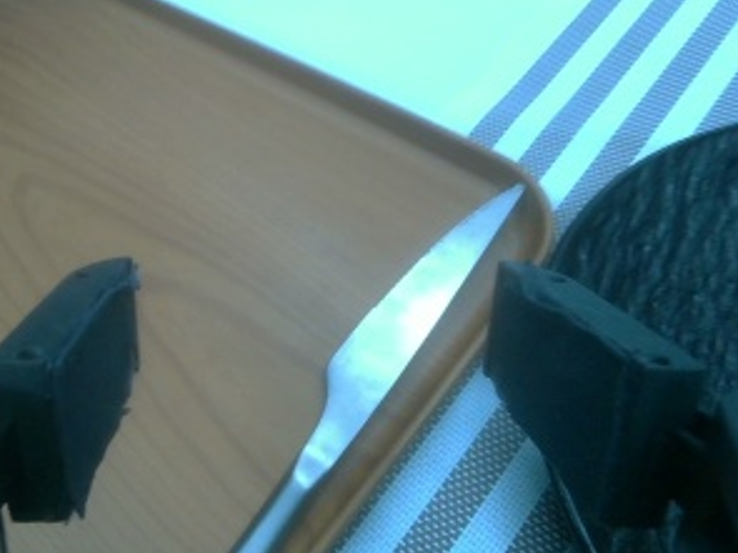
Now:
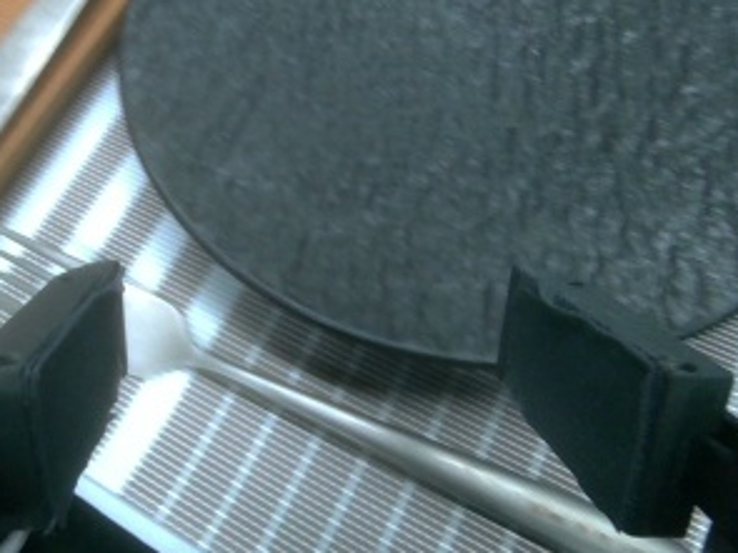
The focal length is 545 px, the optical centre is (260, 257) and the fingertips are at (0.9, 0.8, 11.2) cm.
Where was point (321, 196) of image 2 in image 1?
out of view
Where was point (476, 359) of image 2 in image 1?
out of view
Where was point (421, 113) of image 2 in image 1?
out of view
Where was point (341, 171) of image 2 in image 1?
out of view
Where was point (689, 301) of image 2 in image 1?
out of view
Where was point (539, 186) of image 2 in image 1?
out of view
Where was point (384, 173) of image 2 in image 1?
out of view
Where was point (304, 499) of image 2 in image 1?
out of view
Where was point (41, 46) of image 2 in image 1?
[416, 328]
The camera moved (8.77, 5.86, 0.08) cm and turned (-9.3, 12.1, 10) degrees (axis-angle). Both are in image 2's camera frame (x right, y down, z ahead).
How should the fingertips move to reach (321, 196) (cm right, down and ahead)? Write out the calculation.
Match in image 1: out of view, so can't triangulate
Depth by eye ≈ 15.2 cm
Right of the camera = (x − centre x) × depth / focal length = (321 − 260) × 15.2 / 545 = 1.7 cm
Down from the camera = (y − centre y) × depth / focal length = (196 − 257) × 15.2 / 545 = -1.7 cm
Offset = (right, down, depth) − fingertips = (1.7, -1.7, 15.2) − (0.9, 0.8, 11.2) = (0.8, -2.5, 4.0) cm
Between the fingers? no
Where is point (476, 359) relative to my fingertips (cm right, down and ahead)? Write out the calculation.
Match in image 1: out of view, so can't triangulate
Depth by eye ≈ 12.5 cm
Right of the camera = (x − centre x) × depth / focal length = (476 − 260) × 12.5 / 545 = 5.0 cm
Down from the camera = (y − centre y) × depth / focal length = (359 − 257) × 12.5 / 545 = 2.3 cm
Offset = (right, down, depth) − fingertips = (5.0, 2.3, 12.5) − (0.9, 0.8, 11.2) = (4.1, 1.5, 1.3) cm
Between the fingers? no
